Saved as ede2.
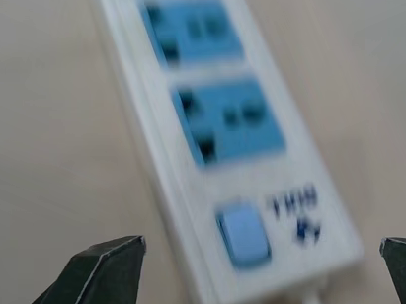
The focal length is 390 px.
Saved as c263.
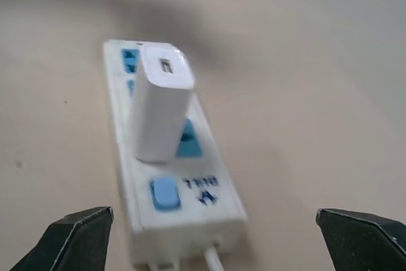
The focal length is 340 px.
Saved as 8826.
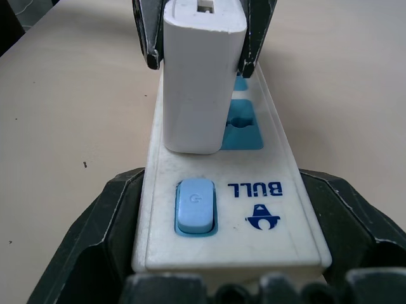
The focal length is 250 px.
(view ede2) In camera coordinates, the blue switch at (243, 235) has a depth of 13.8 cm.
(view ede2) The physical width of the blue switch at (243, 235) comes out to 1.5 cm.
